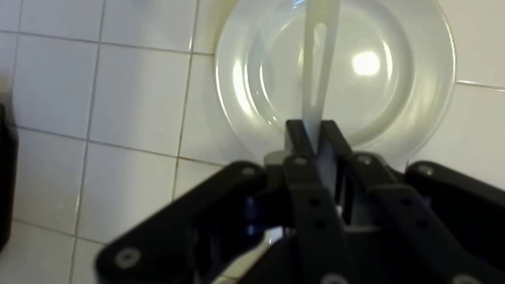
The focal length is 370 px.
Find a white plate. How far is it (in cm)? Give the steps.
Position in the image: (428, 63)
Endpoints: (215, 49), (454, 66)
Size in the image = sqrt((454 - 215)^2 + (66 - 49)^2) = 240 px
Actual size: about 21.6 cm
Depth = focal length * actual size / size in the image = 370 * 21.6 / 240 = 33.3 cm
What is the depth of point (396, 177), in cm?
12.6
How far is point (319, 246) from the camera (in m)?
0.079
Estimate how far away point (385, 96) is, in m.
0.337
